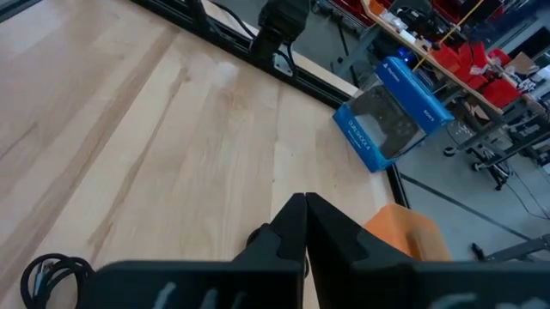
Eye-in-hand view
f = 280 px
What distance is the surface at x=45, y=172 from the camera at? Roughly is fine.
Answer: 28 cm.
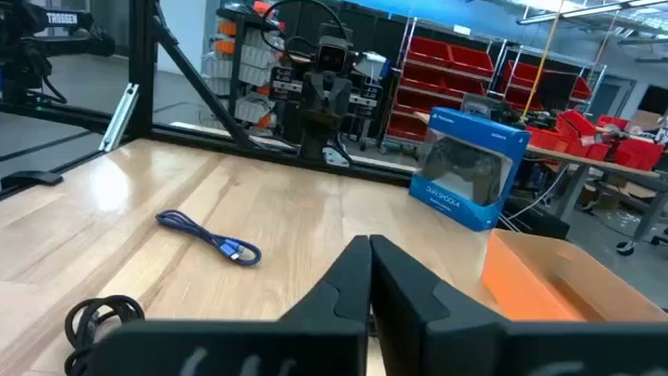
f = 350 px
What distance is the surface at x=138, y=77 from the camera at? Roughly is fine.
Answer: 67 cm.
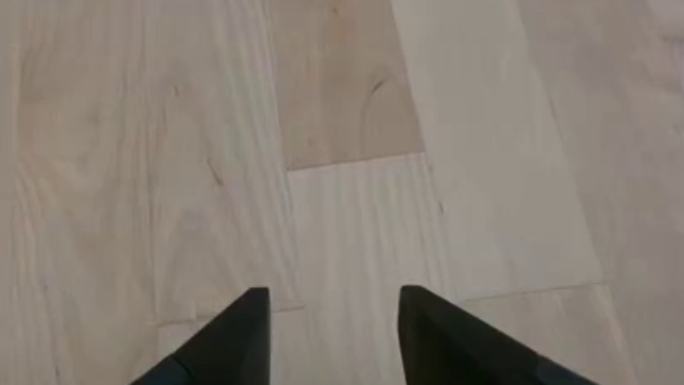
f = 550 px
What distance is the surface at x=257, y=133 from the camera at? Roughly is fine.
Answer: 18 cm.
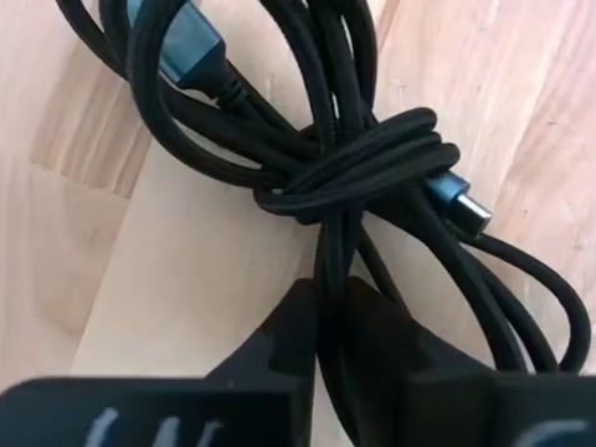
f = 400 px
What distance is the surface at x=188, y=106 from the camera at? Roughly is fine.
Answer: 8 cm.
